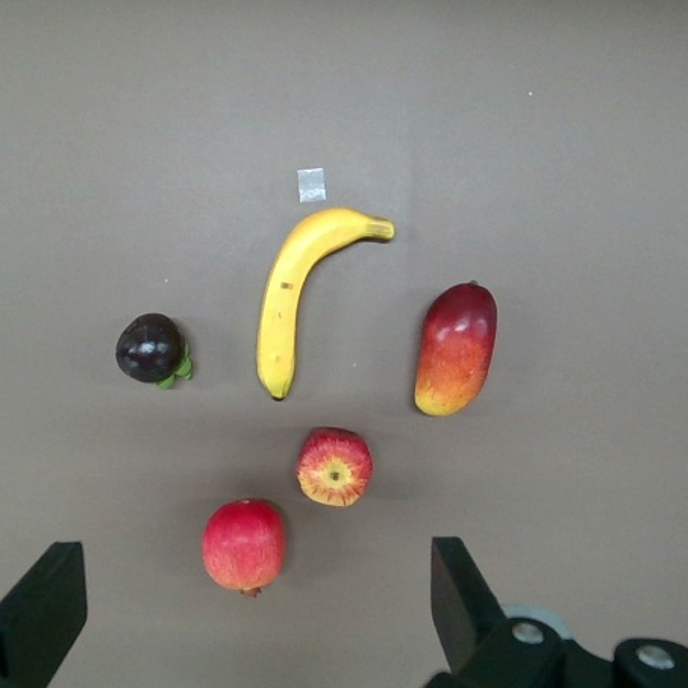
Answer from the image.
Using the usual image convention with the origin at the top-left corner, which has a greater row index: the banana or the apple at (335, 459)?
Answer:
the apple
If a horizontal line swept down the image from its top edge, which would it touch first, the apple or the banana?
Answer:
the banana
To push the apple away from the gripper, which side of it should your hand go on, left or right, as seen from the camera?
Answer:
left
